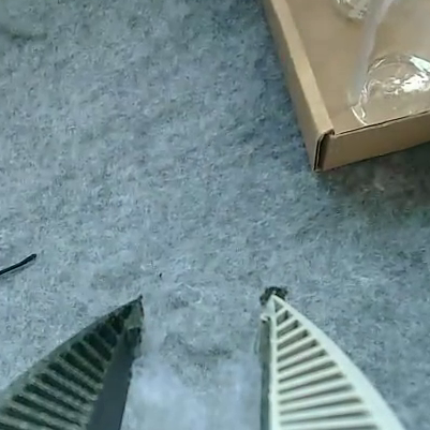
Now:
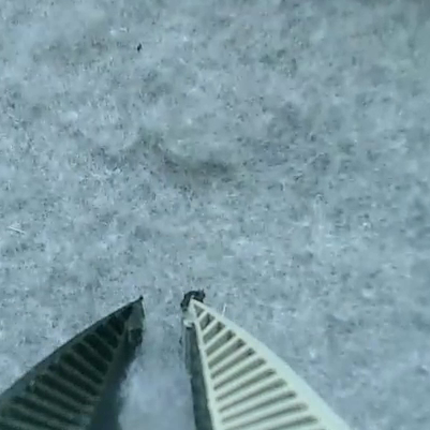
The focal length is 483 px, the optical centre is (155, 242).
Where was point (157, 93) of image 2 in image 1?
[173, 301]
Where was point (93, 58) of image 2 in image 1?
[129, 281]
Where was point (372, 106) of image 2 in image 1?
[308, 302]
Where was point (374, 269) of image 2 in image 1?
hidden
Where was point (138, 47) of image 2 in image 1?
[158, 273]
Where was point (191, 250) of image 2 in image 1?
[208, 404]
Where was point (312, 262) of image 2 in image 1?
hidden
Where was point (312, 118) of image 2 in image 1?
hidden
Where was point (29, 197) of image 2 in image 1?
hidden
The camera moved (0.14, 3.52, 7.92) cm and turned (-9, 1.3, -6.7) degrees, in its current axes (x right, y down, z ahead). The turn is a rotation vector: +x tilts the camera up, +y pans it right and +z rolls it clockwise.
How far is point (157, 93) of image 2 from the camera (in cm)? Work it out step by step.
Match in image 1: (173, 301)
Lens distortion: small
Corrected for the turn = (173, 301) rotated by (9, -1.3, 6.7) degrees = (159, 226)
Shift in y = 226 - 93 = 133 px
Pixels from centre = 226 - 242 = -16 px
Depth = (focal length * move down - pixels from centre * move ahead) / shift = (483 * 3.52 - (-16) * 7.92) / 133 = (1700.16 - (-126.72)) / 133 = 1826.88 / 133 = 13.7 cm
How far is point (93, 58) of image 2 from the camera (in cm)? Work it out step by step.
Match in image 1: (129, 281)
Lens distortion: small
Corrected for the turn = (129, 281) rotated by (9, -1.3, 6.7) degrees = (118, 201)
Shift in y = 201 - 58 = 143 px
Pixels from centre = 201 - 242 = -41 px
Depth = (focal length * move down - pixels from centre * move ahead) / shift = (483 * 3.52 - (-41) * 7.92) / 143 = (1700.16 - (-324.72)) / 143 = 2024.88 / 143 = 14.2 cm
